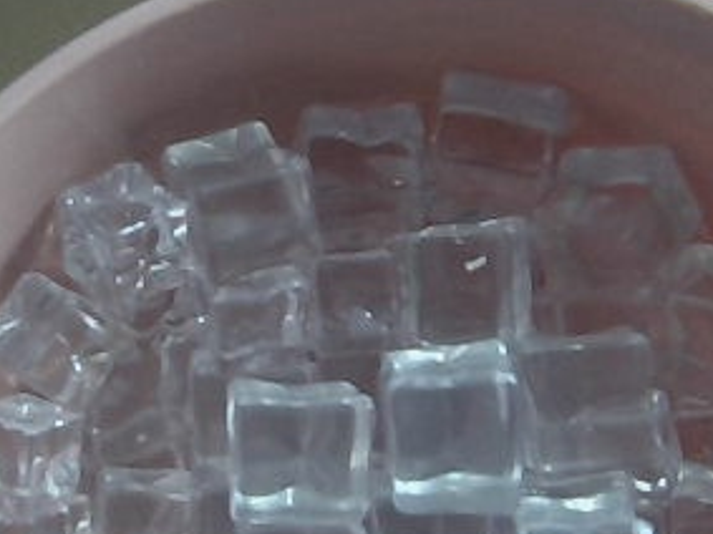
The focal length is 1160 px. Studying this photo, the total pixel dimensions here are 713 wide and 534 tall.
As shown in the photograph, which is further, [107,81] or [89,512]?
[89,512]

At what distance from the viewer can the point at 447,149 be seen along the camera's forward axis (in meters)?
0.220

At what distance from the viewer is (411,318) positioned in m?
0.215

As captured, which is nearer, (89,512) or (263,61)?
(263,61)

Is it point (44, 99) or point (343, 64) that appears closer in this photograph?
point (44, 99)

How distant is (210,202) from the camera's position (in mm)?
215

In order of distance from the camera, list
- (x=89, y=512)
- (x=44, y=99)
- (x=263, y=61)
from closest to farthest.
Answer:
1. (x=44, y=99)
2. (x=263, y=61)
3. (x=89, y=512)

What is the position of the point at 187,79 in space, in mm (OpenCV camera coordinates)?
(-28, -32, 194)

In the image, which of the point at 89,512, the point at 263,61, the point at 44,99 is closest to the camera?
the point at 44,99

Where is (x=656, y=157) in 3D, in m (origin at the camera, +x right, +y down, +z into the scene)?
(0.055, -0.020, 0.218)

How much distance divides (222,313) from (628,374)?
74 millimetres

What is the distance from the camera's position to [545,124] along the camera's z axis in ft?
0.714

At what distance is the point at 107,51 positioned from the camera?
0.171 m

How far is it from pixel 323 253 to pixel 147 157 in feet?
0.122

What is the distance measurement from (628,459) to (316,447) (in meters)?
0.056

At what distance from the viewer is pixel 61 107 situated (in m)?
0.179

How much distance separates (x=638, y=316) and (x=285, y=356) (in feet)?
0.214

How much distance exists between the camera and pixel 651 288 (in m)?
0.218

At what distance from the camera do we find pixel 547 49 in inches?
7.81

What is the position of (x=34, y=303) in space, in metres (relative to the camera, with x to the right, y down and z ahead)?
(-0.060, 0.007, 0.212)

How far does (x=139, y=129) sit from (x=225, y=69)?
20 mm

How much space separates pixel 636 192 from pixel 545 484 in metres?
0.056

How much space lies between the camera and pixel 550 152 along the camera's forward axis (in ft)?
0.716
